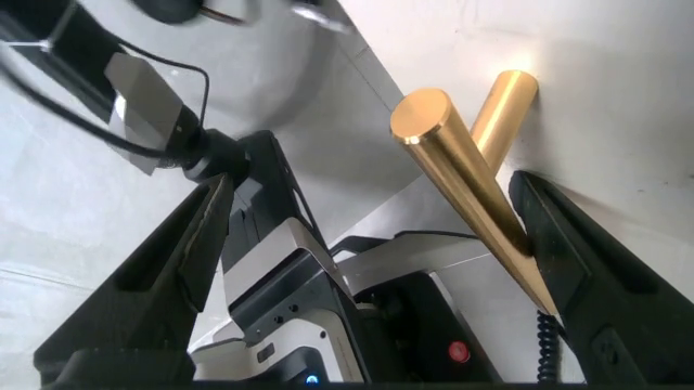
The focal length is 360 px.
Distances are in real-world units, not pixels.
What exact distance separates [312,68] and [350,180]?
0.32 metres

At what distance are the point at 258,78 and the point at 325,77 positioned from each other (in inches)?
4.89

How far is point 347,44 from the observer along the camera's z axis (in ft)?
2.07

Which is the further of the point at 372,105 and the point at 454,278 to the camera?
the point at 372,105

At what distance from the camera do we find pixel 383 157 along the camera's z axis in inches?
33.61

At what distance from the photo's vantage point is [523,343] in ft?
1.44

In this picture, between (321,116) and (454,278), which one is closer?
(454,278)

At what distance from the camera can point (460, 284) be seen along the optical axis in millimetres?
529

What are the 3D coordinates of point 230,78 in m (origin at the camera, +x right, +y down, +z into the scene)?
(-0.209, -0.210, 0.646)

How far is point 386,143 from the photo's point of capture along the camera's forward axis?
32.43 inches

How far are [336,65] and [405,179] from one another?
14.73 inches

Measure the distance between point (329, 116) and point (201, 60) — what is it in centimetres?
25.9

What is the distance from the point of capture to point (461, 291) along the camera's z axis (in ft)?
1.72

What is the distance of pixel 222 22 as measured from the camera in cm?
57.2

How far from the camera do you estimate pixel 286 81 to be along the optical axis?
66.3 cm

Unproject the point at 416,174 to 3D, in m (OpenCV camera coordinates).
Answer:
(0.186, -0.048, 0.925)

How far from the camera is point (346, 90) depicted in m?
0.70

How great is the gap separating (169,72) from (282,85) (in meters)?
0.19

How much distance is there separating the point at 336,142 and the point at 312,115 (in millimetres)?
92

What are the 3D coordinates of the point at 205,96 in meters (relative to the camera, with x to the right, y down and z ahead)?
(-0.256, -0.177, 0.649)
